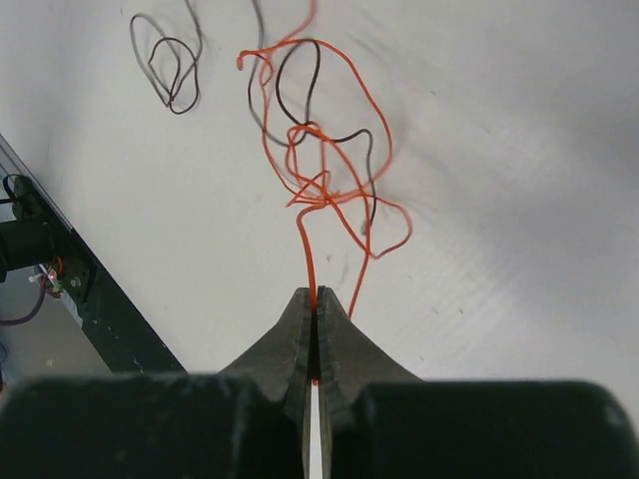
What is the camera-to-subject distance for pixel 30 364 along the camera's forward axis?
73.7cm

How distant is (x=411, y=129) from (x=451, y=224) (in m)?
0.063

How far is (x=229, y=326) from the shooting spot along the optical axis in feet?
1.326

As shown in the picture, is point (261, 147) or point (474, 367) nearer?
point (474, 367)

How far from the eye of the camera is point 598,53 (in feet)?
0.672

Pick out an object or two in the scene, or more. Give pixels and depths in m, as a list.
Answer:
- knot (322, 181): 0.309 m

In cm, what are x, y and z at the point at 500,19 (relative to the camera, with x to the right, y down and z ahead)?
(9.5, -11.6, 22.5)

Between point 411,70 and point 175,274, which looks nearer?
point 411,70

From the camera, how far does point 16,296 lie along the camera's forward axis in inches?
27.76

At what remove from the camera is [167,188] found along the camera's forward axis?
41.1cm

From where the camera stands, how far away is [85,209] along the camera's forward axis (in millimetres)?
511

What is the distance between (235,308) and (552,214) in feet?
0.891

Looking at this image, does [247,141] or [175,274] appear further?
[175,274]

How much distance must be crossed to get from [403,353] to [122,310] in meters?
0.364

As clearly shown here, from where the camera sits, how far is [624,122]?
0.205m

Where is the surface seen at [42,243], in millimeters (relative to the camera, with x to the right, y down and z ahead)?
(-358, 6, 549)

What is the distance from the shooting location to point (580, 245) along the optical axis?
0.226 m

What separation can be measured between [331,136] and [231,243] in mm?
140
